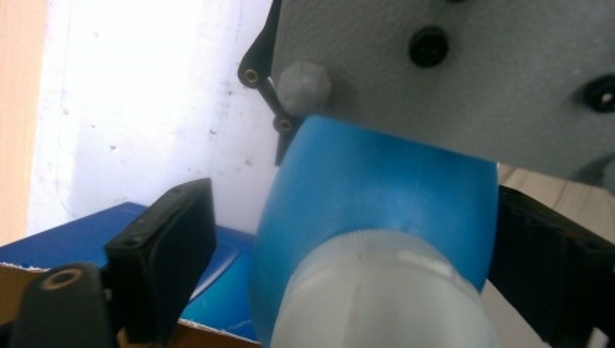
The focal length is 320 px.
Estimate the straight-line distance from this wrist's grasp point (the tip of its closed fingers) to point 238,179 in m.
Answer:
0.252

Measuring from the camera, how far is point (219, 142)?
345 mm

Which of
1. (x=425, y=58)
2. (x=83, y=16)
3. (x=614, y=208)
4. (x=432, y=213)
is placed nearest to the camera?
(x=425, y=58)

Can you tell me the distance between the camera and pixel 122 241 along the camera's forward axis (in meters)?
0.068

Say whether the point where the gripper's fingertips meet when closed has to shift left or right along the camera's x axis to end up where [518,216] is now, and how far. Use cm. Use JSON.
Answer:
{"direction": "right", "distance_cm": 4.7}

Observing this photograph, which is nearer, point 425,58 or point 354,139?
point 425,58

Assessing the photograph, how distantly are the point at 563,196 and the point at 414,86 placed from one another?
48.6cm

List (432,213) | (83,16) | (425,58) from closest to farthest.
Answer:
(425,58)
(432,213)
(83,16)

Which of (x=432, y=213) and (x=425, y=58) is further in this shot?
(x=432, y=213)

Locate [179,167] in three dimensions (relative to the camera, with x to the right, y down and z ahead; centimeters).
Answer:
(-14.4, -0.8, 35.2)

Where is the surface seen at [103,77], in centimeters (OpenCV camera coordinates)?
(-22.3, -10.6, 34.1)

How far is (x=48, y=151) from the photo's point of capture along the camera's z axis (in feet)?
1.177

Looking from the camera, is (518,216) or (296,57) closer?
(296,57)

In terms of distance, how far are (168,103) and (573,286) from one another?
35.9 cm

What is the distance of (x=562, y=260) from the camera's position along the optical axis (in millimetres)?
71

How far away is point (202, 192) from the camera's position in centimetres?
9.3

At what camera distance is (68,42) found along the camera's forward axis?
33.7cm

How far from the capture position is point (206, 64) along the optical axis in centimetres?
33.2

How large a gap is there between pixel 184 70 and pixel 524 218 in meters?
0.338

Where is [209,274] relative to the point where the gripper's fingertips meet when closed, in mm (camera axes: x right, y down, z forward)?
(-91, 76, 148)

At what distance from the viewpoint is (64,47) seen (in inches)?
13.32

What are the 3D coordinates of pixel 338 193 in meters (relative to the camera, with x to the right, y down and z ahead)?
(0.007, 0.005, 0.076)

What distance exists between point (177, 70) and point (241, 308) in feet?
0.823

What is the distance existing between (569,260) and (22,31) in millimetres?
487

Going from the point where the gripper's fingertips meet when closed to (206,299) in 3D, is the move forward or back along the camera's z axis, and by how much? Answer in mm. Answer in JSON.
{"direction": "forward", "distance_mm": 118}

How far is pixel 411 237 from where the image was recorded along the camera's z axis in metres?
0.070

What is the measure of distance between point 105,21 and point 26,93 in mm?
124
